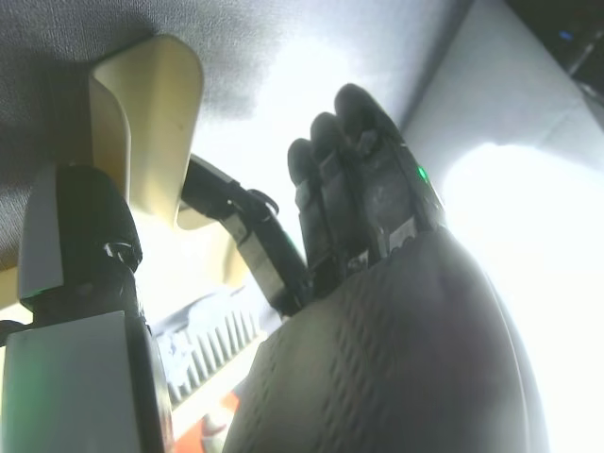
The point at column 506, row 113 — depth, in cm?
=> 31
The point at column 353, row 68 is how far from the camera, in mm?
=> 220
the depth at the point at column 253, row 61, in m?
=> 0.15
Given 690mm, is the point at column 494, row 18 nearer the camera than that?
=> Yep
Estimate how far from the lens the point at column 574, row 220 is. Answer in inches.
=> 12
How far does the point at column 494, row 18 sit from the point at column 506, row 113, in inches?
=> 4
